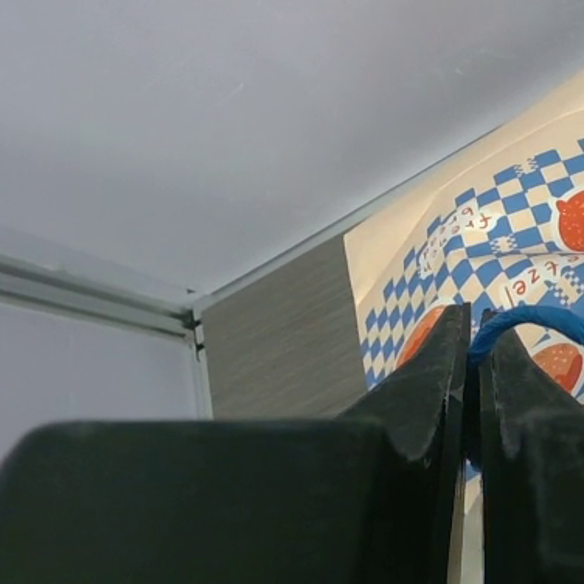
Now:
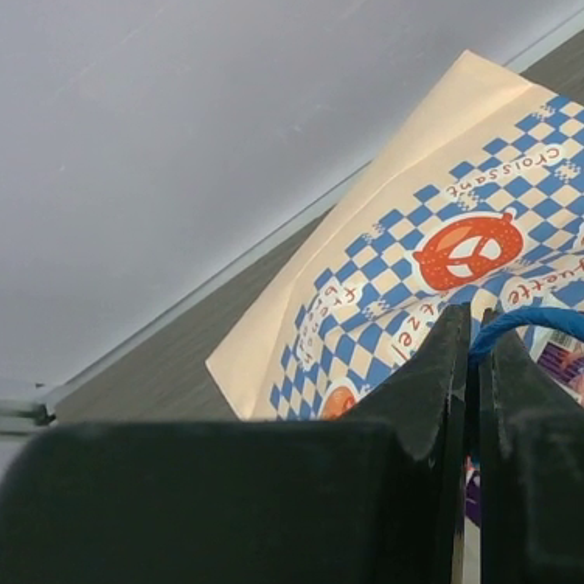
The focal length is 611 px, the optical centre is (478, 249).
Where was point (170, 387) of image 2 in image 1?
[304, 310]
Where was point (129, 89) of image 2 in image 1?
[311, 12]
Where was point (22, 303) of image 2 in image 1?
[188, 212]
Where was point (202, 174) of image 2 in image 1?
[362, 107]
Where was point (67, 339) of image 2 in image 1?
[219, 251]
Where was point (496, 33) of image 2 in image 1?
out of view
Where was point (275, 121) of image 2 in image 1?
[439, 60]
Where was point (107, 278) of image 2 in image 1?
[262, 199]
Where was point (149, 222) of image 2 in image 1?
[307, 149]
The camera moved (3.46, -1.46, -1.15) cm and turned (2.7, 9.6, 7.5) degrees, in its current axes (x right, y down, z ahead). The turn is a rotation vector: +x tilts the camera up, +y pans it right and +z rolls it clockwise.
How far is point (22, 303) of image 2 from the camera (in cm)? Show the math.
Same point in image 1: (188, 212)
Lens distortion: too large to triangulate
Depth ~ 51.7 cm
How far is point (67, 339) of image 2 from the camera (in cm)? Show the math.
Same point in image 1: (219, 251)
Lens distortion: too large to triangulate
Depth ~ 57.9 cm
